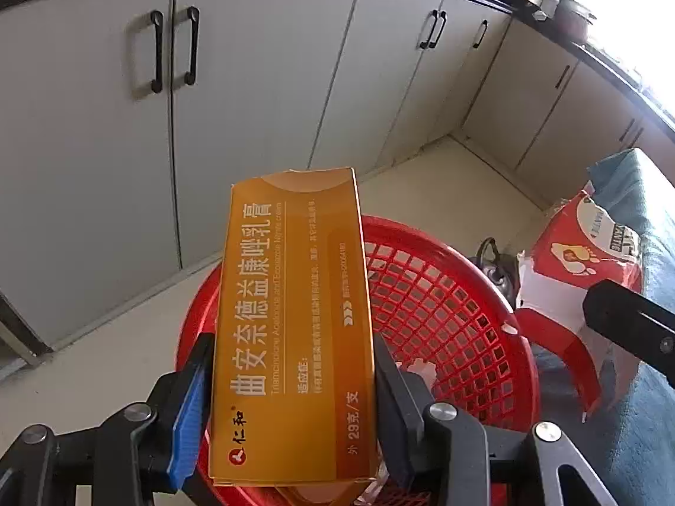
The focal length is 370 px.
Q1. Compare the red basket seen at [435, 308] with the orange box: which one is closer to the camera?
A1. the orange box

Q2. Tell me how wide the orange box is.
A2. 46 mm

Q3. Roughly how far is the orange box seen at [294, 372] from the red basket seen at [435, 308] in the actual scene?
A3. 184 mm

